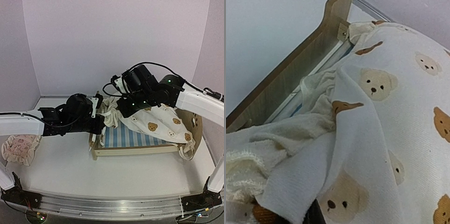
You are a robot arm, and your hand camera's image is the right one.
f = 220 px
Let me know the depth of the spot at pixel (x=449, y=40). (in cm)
That's 49.0 cm.
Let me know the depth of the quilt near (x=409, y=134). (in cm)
That's 18.4 cm.
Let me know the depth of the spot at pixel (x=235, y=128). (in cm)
That's 28.2 cm.
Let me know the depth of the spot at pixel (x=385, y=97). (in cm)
That's 20.2 cm.
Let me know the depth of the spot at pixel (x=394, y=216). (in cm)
That's 12.1 cm.
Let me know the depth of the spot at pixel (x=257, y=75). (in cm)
That's 39.2 cm.
